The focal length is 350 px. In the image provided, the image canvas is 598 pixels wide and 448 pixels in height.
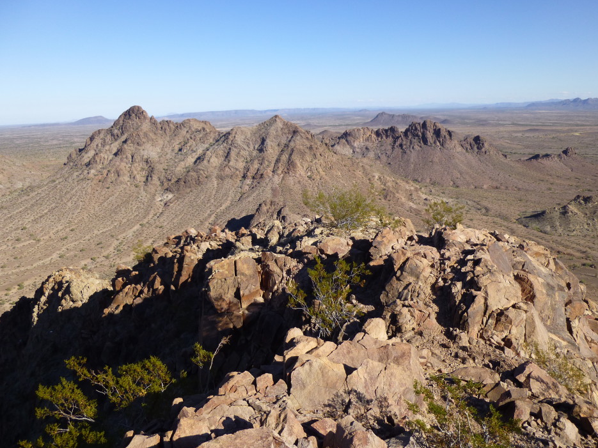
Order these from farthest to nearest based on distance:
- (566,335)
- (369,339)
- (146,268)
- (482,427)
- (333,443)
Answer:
(146,268)
(566,335)
(369,339)
(482,427)
(333,443)

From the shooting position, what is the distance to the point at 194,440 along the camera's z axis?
1001 centimetres

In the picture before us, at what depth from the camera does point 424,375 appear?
13.5 m

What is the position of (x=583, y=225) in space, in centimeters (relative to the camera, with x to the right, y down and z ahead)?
(6212, 33, 7591)

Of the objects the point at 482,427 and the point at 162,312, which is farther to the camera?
the point at 162,312

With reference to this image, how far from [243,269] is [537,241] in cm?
6703

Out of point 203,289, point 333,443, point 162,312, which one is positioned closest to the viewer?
point 333,443

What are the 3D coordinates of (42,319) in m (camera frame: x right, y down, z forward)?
(-23.45, 8.74, 33.10)

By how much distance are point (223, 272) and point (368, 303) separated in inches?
372

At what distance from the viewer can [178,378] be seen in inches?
834

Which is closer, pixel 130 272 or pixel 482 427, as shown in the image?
pixel 482 427

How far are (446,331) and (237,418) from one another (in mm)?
10686

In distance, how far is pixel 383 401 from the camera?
11.9 m

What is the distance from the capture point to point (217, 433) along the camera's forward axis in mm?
10276

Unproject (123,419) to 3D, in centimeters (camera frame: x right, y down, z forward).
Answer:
(-956, 1066, 1965)

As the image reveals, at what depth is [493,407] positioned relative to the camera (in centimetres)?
1186

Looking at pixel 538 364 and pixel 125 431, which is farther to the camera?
pixel 125 431

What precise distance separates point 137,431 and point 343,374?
9165 millimetres

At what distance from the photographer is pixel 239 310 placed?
71.9 feet

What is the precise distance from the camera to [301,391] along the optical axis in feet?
39.7

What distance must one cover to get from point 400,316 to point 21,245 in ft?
275

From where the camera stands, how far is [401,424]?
11.4m

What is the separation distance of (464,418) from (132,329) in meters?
24.9
